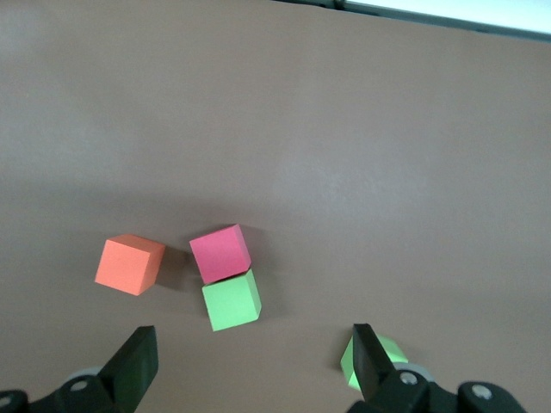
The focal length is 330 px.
> Swinging the camera right or left would put the green cube located at column 399, row 356 farther from the centre of view. Which is it?
left
> When shrinking the frame from the left edge only, which survives the crop longest, the green cube located at column 399, row 356 or the orange block located at column 131, row 257?
the green cube
> Which half of the photo, left or right, would you crop off to get rid of the orange block located at column 131, row 257?
left
